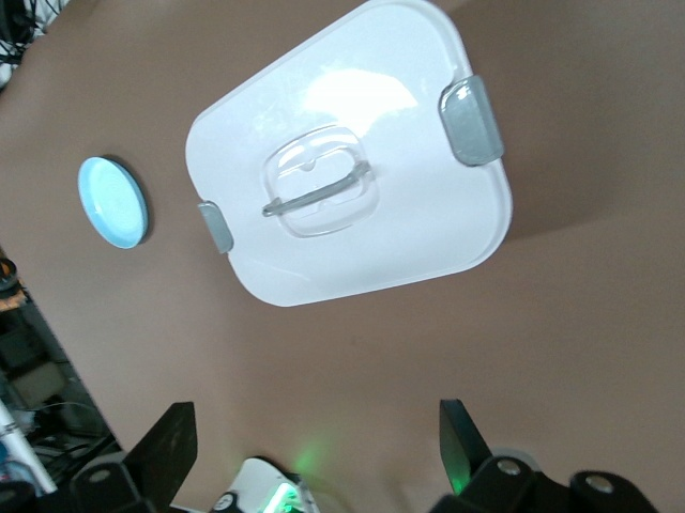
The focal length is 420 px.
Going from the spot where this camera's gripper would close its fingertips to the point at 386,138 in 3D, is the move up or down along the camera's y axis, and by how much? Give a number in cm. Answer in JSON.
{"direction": "up", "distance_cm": 16.3}

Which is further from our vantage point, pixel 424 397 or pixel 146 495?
pixel 424 397

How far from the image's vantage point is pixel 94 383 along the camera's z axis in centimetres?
121.8

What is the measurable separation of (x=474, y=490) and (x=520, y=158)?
1.397 ft

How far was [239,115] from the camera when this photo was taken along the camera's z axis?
1.367 ft

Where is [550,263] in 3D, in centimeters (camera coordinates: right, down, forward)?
(23.9, 0.6, 47.8)

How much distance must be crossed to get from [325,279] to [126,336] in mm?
785

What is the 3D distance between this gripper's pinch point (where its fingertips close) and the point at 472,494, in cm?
8.1

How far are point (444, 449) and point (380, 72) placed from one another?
0.29 metres

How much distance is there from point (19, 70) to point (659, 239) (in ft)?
3.65

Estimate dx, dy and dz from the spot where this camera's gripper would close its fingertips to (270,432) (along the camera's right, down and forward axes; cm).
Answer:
(-14.7, 30.9, 70.9)

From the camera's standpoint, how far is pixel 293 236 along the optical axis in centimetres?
44.7

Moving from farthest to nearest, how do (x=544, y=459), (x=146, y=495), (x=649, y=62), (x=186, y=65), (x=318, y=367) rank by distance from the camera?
(x=318, y=367), (x=186, y=65), (x=544, y=459), (x=649, y=62), (x=146, y=495)

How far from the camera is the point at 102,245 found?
3.005 feet

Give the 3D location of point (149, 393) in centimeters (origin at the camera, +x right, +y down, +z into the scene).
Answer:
(-51.1, 35.5, 107.5)

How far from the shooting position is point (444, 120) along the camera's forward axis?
0.33 meters

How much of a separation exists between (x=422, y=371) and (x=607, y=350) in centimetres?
24.5

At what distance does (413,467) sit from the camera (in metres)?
0.70

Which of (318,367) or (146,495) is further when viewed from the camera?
(318,367)

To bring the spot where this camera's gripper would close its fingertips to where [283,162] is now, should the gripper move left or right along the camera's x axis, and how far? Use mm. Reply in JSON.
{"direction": "left", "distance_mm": 52}

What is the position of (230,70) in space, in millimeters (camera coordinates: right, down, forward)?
(-162, -268, 585)

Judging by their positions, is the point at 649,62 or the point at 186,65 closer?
the point at 649,62

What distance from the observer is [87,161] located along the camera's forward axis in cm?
79.3

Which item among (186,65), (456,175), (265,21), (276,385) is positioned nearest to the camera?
(456,175)

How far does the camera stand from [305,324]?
70.2cm

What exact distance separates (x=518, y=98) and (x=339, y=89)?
202 mm

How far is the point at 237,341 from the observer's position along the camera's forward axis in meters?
0.81
